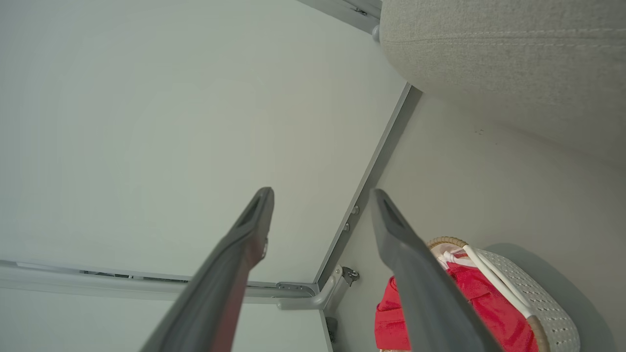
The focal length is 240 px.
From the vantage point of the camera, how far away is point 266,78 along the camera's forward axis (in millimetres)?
663

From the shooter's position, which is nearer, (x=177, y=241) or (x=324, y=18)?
(x=324, y=18)

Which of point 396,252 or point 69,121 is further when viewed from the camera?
point 69,121

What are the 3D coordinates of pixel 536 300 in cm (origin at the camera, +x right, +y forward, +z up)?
(30.7, 31.6, -14.9)

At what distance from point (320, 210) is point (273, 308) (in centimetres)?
43.8

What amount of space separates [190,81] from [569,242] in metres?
0.877

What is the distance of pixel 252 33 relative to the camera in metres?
0.603

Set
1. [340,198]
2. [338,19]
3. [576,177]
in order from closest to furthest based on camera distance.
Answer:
[576,177], [338,19], [340,198]

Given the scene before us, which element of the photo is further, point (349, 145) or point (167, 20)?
point (349, 145)

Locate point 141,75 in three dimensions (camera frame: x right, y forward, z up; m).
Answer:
(-0.440, 0.588, 0.299)

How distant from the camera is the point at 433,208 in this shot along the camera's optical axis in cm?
66.6

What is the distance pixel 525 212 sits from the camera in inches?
17.67

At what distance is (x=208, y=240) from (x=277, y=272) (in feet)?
1.114

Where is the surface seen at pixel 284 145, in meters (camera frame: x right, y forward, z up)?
(-0.096, 0.772, 0.157)

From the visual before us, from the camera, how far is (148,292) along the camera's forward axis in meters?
0.846

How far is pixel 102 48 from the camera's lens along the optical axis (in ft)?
1.765

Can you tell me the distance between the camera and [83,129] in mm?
610

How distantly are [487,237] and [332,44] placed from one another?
616 mm

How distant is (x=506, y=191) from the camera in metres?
0.488

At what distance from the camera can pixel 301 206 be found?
0.908 metres

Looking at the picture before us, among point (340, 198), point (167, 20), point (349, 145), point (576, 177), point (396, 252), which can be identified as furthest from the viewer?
point (340, 198)

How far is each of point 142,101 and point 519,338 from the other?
924 mm

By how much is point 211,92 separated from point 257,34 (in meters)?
0.194
